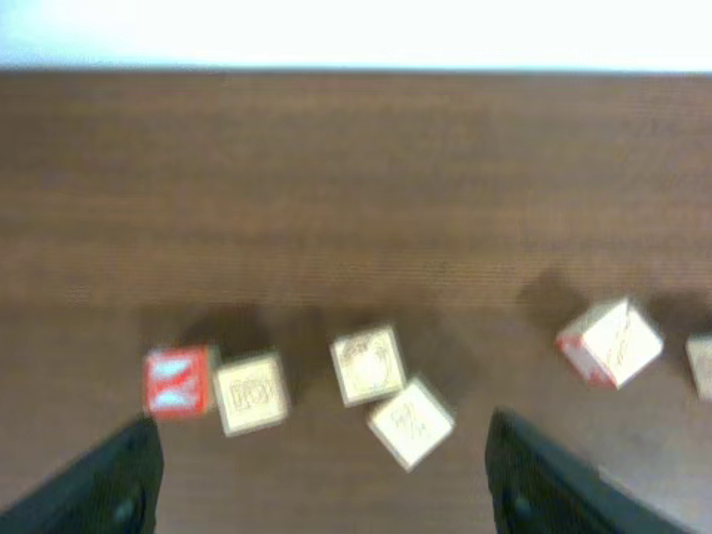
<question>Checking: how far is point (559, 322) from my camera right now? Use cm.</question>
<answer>27.7 cm</answer>
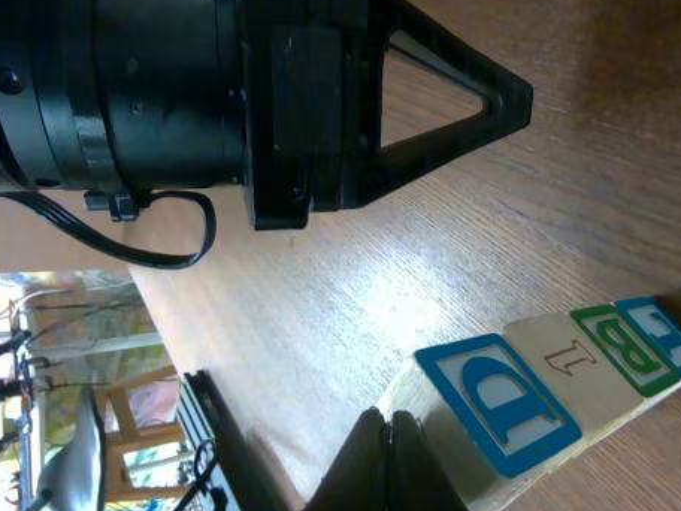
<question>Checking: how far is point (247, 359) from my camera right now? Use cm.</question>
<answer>43.7 cm</answer>
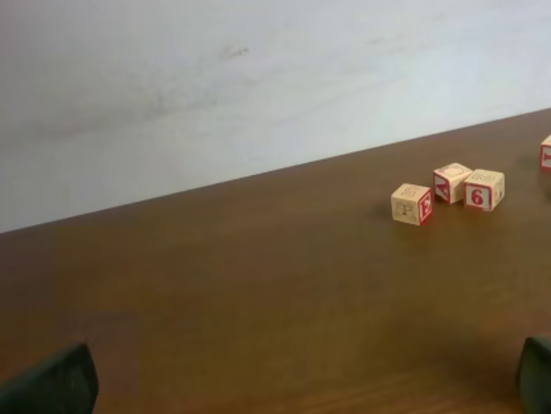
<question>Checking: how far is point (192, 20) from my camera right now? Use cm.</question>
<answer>53.1 cm</answer>
